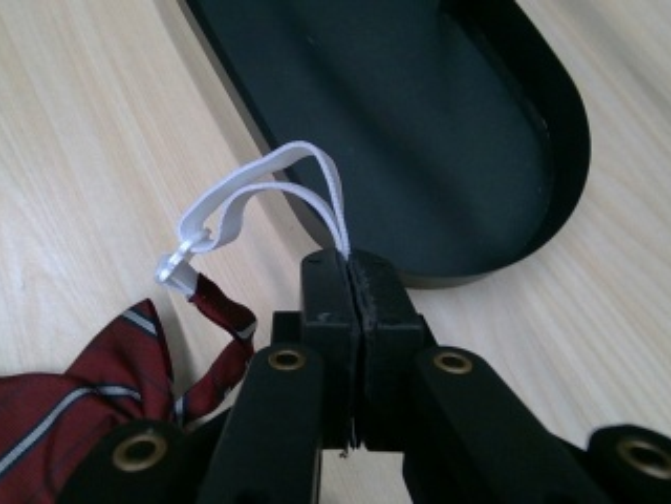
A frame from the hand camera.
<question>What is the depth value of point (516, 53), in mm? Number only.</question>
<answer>263</answer>
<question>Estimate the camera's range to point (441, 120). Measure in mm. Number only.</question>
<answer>260</answer>
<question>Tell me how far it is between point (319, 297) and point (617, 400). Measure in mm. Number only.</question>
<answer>212</answer>
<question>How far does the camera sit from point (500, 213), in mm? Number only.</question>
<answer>250</answer>
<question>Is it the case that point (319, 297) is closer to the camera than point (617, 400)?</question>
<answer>Yes.</answer>
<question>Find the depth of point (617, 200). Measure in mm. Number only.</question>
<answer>264</answer>
